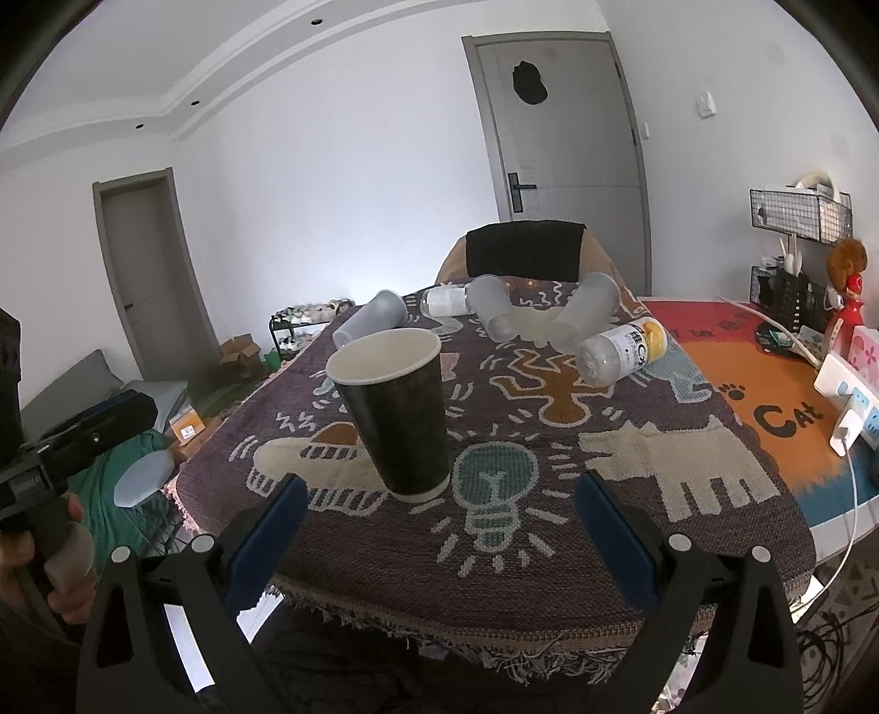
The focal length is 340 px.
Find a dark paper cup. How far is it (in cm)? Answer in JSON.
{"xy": [401, 440], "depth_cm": 24.3}
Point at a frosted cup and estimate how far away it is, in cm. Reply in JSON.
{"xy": [385, 311], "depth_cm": 67.2}
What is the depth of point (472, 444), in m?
0.34
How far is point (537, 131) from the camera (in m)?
1.45
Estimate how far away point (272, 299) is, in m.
2.35
